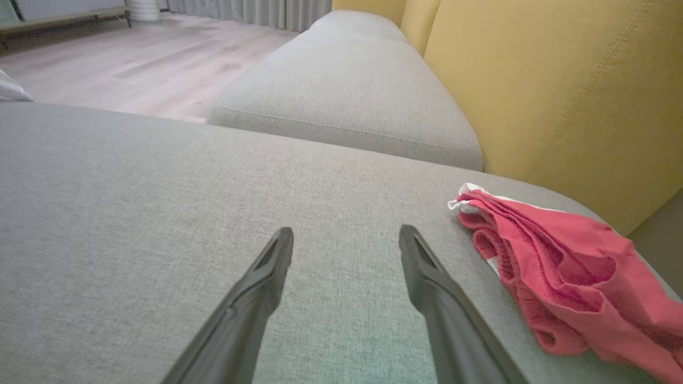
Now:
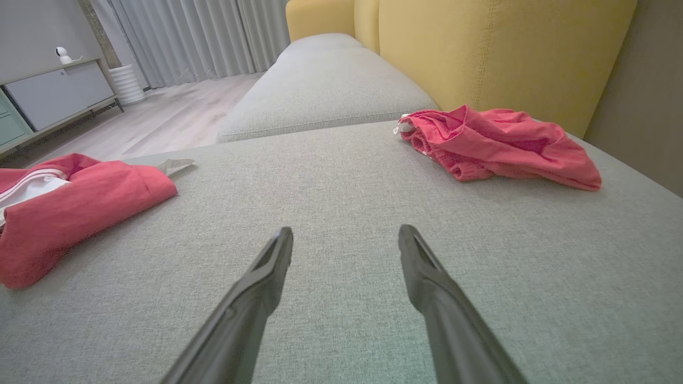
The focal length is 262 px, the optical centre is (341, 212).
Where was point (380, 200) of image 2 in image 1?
[421, 361]
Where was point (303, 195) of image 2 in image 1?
[296, 303]
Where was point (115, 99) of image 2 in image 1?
[126, 11]
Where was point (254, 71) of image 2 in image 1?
[284, 28]
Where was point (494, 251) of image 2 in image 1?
out of view
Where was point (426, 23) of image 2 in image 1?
[499, 47]
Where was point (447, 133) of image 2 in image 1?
[554, 276]
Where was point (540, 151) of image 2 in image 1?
[672, 350]
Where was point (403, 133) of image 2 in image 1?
[463, 214]
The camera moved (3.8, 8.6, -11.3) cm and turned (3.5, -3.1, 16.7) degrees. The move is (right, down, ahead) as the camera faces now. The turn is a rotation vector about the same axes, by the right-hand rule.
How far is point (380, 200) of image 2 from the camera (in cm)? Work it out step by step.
Same point in image 1: (421, 361)
Lens distortion: small
Corrected for the turn = (421, 361) rotated by (-3.5, 3.1, -16.7) degrees = (484, 353)
Disparity in y = 353 - 200 = 153 px
Pixels from centre = 353 - 212 = 141 px
Depth = (focal length * move down - pixels from centre * move ahead) / disparity = (262 * 8.6 - 141 * (-11.3)) / 153 = (2253.2 - (-1593.3)) / 153 = 3846.5 / 153 = 25.1 cm
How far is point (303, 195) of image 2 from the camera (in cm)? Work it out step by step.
Same point in image 1: (296, 303)
Lens distortion: small
Corrected for the turn = (296, 303) rotated by (-3.5, 3.1, -16.7) degrees = (340, 328)
Disparity in y = 328 - 195 = 133 px
Pixels from centre = 328 - 212 = 116 px
Depth = (focal length * move down - pixels from centre * move ahead) / disparity = (262 * 8.6 - 116 * (-11.3)) / 133 = (2253.2 - (-1310.8)) / 133 = 3564 / 133 = 26.8 cm
